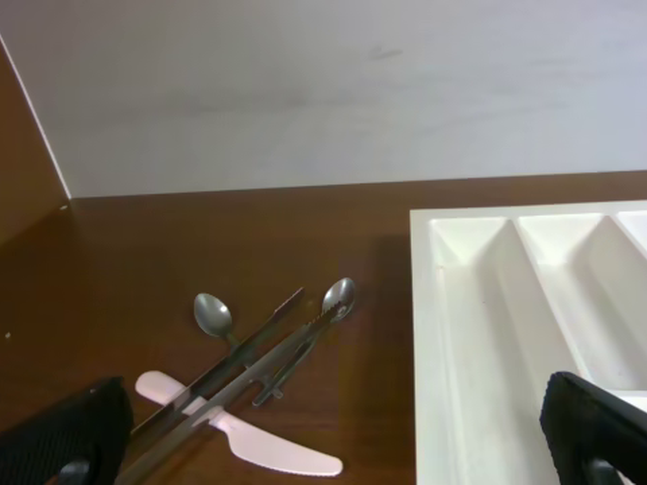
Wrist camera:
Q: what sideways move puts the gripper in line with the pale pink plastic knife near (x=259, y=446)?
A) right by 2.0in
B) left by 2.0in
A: B) left by 2.0in
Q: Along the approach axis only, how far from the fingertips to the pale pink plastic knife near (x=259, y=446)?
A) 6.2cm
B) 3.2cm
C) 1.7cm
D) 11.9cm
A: D) 11.9cm
